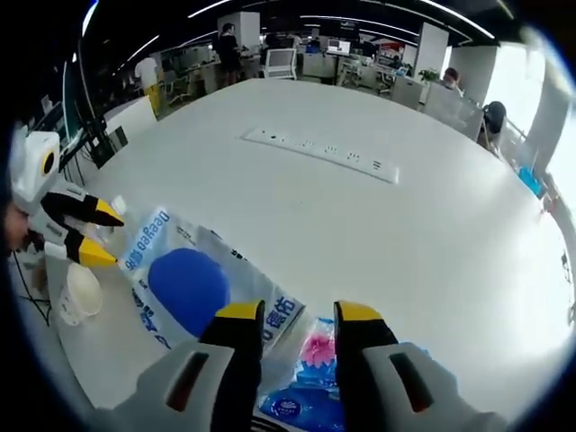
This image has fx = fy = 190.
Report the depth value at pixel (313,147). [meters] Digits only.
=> 0.325
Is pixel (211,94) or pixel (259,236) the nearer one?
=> pixel (259,236)
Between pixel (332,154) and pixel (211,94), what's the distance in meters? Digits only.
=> 0.669
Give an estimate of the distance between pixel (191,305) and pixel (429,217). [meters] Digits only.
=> 0.320
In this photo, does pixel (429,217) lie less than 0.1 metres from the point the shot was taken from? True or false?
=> false
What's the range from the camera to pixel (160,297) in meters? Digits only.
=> 0.146
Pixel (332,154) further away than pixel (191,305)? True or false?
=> true
